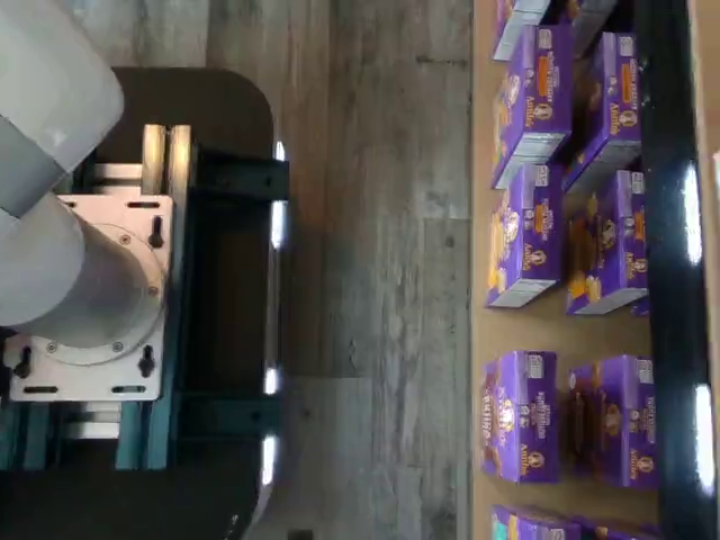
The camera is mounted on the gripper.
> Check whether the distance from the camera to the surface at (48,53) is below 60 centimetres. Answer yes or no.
Yes.
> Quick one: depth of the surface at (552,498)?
90.6 centimetres.
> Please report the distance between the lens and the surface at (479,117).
102.4 centimetres.
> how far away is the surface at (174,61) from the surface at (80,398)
69.5 centimetres.
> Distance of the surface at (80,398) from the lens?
59.2 centimetres.
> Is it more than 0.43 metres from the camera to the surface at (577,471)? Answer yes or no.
Yes.
